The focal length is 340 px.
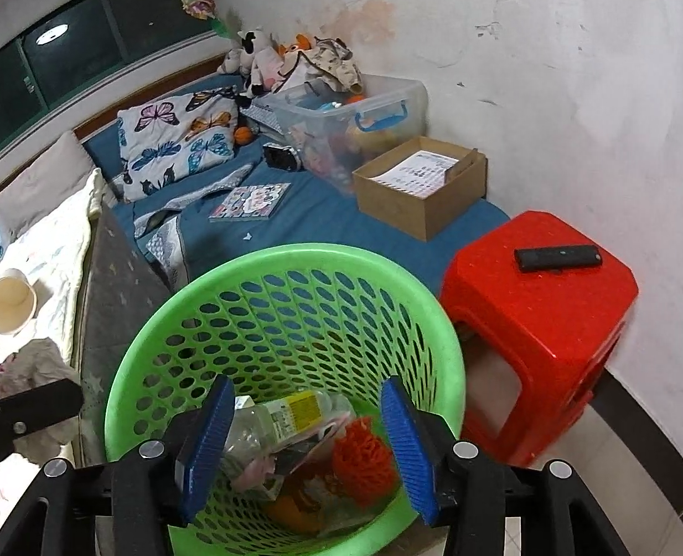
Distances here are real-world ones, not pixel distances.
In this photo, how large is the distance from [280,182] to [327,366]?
759 mm

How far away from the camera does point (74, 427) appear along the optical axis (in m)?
0.11

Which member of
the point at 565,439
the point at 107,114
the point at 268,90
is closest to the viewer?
the point at 565,439

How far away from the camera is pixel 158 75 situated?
68.38 inches

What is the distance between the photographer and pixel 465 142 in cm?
76.4

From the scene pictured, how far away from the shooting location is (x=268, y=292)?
0.33m

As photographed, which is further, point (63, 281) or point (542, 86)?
point (542, 86)

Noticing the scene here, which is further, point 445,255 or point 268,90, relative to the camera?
point 268,90

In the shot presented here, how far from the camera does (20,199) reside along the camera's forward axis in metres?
1.06

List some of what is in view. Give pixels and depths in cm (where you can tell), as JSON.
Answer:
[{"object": "cardboard box", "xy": [421, 188]}, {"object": "black remote", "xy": [557, 259], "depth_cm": 45.3}, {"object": "clear storage bin", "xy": [349, 115]}, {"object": "orange net", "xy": [360, 462]}, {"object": "orange peel", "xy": [291, 513], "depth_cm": 30.2}, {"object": "red stool", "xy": [543, 321], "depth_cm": 40.1}]

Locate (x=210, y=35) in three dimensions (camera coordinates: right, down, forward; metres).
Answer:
(-0.836, -1.671, 1.767)

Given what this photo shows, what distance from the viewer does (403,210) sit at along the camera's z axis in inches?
27.20

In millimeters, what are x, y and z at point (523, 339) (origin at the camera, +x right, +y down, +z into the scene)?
(245, 78, 406)

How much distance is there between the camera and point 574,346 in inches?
14.38

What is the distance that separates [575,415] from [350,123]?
2.748 feet

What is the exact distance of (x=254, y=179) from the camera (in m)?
1.08

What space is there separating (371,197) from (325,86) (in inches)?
21.46

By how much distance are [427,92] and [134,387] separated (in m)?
0.89
